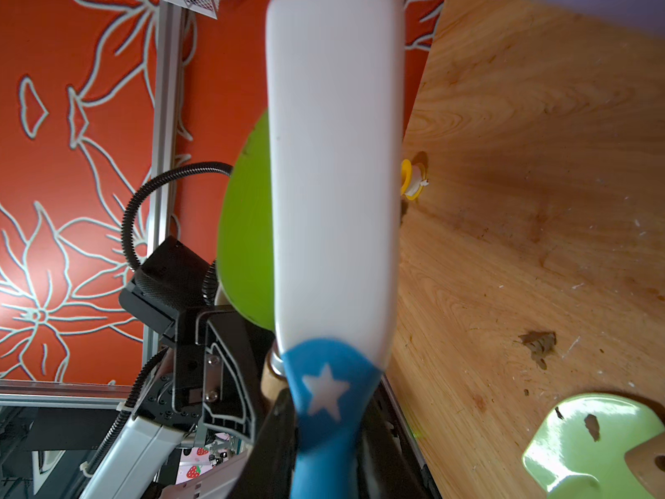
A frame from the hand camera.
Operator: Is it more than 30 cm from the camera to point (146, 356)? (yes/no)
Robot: Yes
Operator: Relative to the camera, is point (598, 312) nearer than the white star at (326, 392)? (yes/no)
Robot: No
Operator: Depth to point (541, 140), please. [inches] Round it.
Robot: 10
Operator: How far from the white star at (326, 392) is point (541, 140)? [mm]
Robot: 304
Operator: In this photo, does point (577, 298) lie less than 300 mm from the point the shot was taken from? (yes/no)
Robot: Yes
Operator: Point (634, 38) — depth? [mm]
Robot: 207
